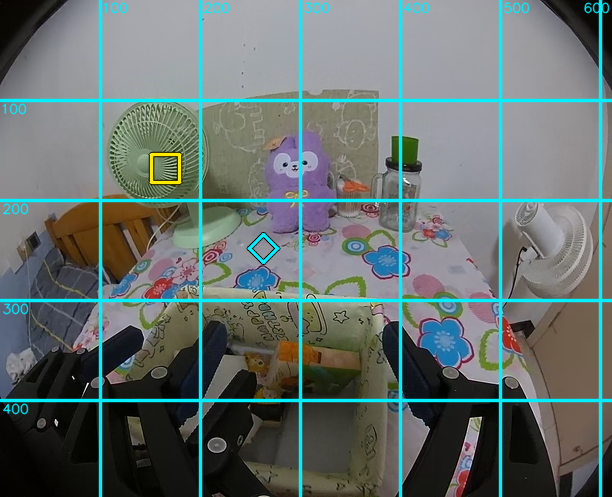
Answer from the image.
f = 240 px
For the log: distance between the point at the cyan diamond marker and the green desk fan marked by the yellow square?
Roughly 24.2 centimeters.
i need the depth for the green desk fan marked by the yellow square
Roughly 33.5 centimeters.
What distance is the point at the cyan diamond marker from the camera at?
Roughly 45.0 centimeters.
